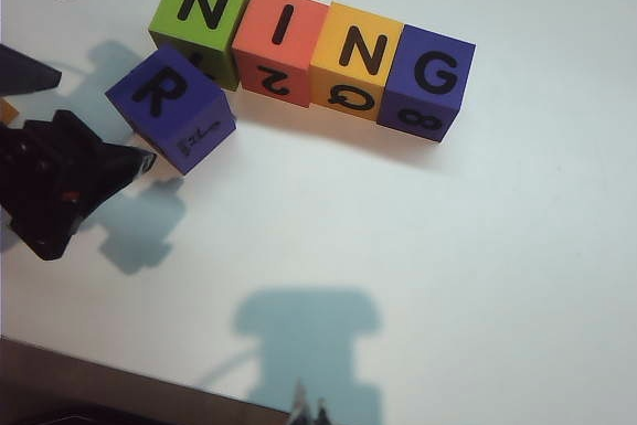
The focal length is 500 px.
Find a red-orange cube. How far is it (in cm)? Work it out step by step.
Location: (280, 27)
Edges: (238, 32), (312, 54)
Apparent size = sqrt((312 - 238)**2 + (54 - 32)**2) = 77 px
Physical size ~ 5.0 cm
Distance from the camera = focal length * physical size / apparent size = 500 * 5.0 / 77 = 32.5 cm
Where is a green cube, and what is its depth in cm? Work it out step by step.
Location: (197, 17)
Edges: (154, 15), (233, 36)
Apparent size = sqrt((233 - 154)**2 + (36 - 15)**2) = 82 px
Physical size ~ 5.2 cm
Distance from the camera = focal length * physical size / apparent size = 500 * 5.2 / 82 = 31.7 cm
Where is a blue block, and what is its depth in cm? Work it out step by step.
Location: (172, 105)
Edges: (143, 136), (206, 77)
Apparent size = sqrt((206 - 143)**2 + (136 - 77)**2) = 86 px
Physical size ~ 5.3 cm
Distance from the camera = focal length * physical size / apparent size = 500 * 5.3 / 86 = 30.8 cm
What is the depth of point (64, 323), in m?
0.320
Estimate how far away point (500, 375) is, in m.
0.338
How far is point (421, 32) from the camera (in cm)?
33.9
